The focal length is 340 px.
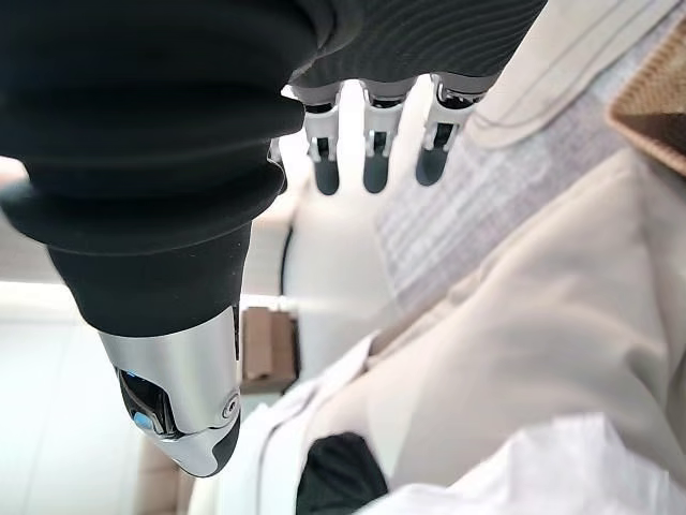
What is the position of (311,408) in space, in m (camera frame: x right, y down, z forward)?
(-0.044, 0.328, 0.820)

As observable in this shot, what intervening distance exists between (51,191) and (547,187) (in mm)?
837

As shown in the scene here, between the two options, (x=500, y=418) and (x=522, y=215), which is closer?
(x=500, y=418)

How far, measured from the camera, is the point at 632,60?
57.4cm

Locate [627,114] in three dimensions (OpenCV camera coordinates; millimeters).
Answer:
(361, -193, 408)

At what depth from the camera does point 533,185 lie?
0.735 meters

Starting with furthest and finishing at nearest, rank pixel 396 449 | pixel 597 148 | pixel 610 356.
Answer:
1. pixel 597 148
2. pixel 396 449
3. pixel 610 356

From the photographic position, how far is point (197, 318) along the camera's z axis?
0.208 feet

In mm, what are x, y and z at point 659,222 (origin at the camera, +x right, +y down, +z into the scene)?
(335, -51, 342)

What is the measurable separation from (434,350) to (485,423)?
0.100 meters

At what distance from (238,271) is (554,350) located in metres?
0.347

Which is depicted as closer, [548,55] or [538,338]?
[538,338]

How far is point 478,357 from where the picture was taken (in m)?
0.350

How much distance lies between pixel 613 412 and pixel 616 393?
0.66 inches

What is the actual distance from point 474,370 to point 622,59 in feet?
2.132

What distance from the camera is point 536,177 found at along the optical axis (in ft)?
2.399

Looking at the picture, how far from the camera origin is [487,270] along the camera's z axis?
51.1 centimetres

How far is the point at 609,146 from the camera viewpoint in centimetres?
60.2

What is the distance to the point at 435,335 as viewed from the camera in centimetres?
43.0

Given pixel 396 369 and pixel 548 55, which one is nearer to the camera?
pixel 396 369

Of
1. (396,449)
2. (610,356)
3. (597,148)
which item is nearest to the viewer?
(610,356)

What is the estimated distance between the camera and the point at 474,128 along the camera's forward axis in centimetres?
91.0

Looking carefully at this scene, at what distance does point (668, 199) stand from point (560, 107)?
0.446 m
